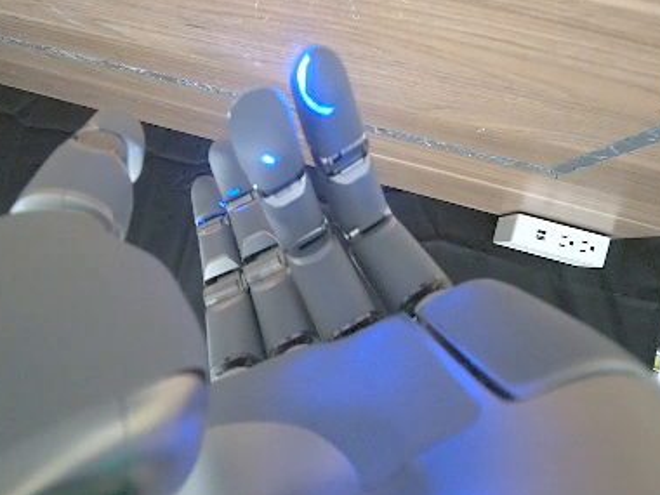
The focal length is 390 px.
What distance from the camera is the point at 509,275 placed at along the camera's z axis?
695mm

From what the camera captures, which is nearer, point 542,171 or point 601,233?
point 542,171

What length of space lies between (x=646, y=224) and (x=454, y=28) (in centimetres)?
43.8

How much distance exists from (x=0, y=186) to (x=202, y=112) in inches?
19.19

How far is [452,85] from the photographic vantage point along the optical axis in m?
0.307

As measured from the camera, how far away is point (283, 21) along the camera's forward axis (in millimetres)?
274

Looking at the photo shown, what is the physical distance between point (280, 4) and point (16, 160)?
72.3 centimetres

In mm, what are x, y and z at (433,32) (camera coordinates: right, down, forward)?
(61, -120, 248)

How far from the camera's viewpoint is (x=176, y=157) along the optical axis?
0.695 metres

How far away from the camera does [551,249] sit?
642 millimetres

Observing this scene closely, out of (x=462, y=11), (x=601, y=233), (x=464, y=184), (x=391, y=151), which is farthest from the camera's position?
(x=601, y=233)

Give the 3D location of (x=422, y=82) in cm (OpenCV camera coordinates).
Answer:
(6.9, -11.6, 31.1)

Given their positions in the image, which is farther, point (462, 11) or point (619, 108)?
point (619, 108)

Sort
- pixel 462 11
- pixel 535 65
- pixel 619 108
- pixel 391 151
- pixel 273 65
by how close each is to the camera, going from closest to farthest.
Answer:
pixel 462 11 < pixel 535 65 < pixel 619 108 < pixel 273 65 < pixel 391 151

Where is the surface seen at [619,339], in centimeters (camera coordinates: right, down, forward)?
(44.7, 13.4, 66.6)

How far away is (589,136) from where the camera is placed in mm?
335

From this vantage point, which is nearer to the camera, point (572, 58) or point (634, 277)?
point (572, 58)

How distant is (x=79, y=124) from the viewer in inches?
27.02

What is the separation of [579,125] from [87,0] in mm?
404

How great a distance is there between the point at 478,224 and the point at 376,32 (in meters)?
0.499

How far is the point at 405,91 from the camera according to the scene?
33.3cm

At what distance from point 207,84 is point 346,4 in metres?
0.238

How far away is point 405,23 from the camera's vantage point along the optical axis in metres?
0.246
